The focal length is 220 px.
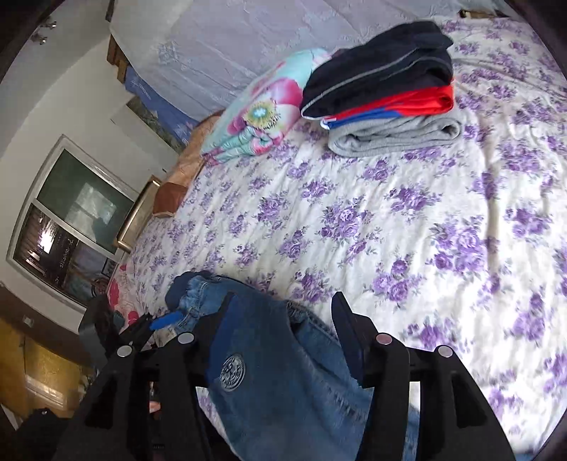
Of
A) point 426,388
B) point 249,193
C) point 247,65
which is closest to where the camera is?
point 426,388

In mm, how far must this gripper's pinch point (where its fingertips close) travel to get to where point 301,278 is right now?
162

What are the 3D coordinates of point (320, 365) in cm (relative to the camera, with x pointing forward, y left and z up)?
(18.1, -3.4, -11.6)

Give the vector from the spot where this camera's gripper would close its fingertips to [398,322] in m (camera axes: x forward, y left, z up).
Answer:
(0.051, -0.109, -0.041)

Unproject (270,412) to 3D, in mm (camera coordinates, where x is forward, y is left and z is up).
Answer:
(175, 15, -178)

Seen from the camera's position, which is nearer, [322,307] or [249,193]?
[322,307]

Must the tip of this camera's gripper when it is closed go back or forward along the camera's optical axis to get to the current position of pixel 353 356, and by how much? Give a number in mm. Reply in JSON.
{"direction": "back", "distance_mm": 52}

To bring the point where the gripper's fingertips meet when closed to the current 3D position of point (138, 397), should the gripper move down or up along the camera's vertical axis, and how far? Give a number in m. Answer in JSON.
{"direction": "down", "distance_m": 0.018}

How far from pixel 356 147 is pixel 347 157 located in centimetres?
2.5

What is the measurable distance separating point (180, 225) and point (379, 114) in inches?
25.62

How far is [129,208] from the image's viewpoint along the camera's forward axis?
154.9 cm

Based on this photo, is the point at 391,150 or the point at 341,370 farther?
the point at 391,150

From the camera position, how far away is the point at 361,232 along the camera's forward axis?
0.261 meters

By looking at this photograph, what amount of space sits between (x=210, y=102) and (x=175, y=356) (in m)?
1.239

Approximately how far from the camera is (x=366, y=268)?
0.766 feet

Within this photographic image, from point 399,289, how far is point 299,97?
53.8 cm

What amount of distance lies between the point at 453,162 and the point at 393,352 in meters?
0.272

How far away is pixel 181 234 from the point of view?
24.71 inches

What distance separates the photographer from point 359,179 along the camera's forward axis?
306mm

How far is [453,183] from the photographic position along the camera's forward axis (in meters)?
0.200

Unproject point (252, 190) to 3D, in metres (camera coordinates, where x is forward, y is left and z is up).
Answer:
(0.461, 0.071, 0.110)

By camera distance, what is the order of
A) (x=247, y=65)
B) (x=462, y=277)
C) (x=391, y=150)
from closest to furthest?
(x=462, y=277) → (x=391, y=150) → (x=247, y=65)

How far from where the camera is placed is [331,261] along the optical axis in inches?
10.72

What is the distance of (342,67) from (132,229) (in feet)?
6.161

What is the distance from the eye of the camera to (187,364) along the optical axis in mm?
64

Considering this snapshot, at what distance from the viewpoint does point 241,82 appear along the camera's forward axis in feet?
2.607

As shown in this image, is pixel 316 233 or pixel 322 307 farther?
pixel 316 233
